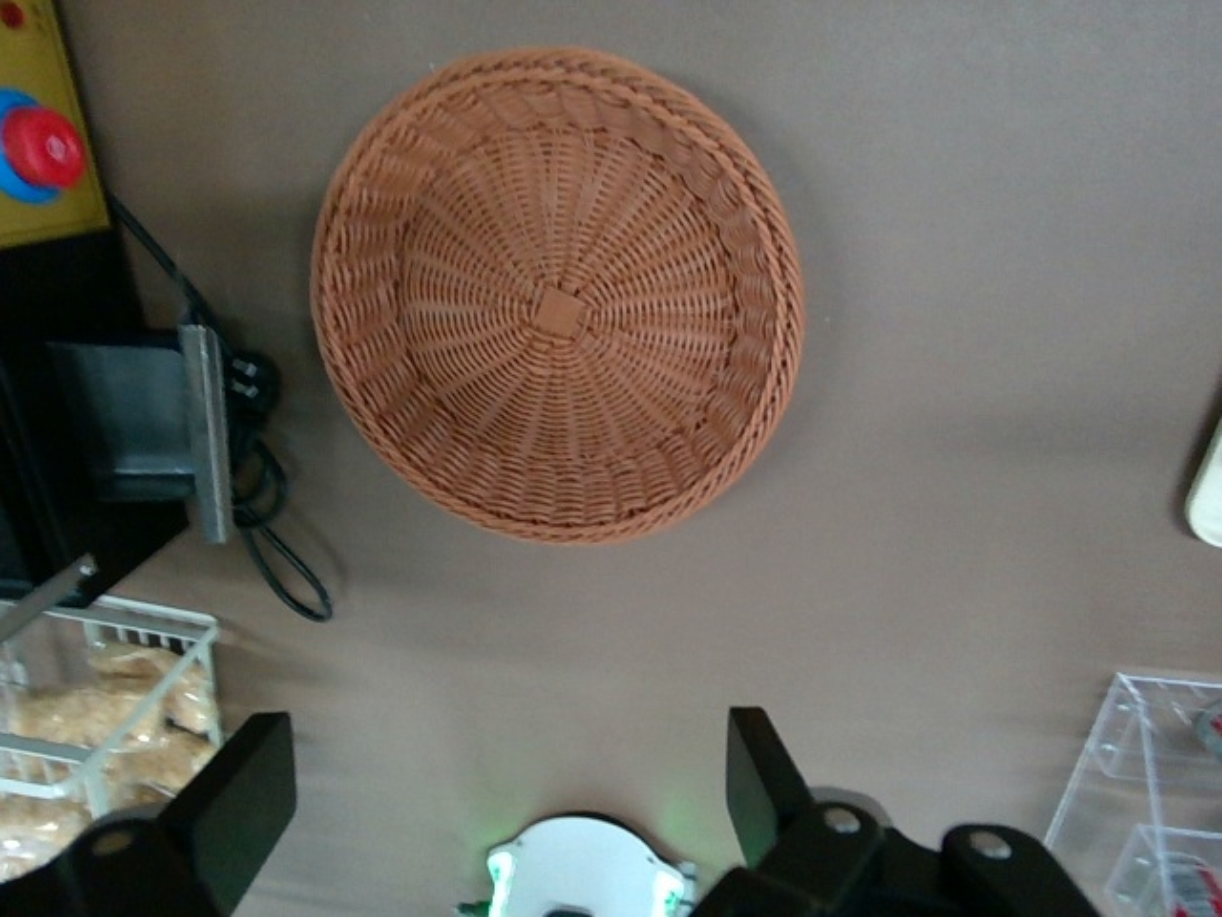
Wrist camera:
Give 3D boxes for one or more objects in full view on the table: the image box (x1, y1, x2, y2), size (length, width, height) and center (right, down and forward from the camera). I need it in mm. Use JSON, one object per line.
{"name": "round wicker basket", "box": [311, 48, 804, 543], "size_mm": [285, 282, 57], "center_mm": [-33, -88, 463]}

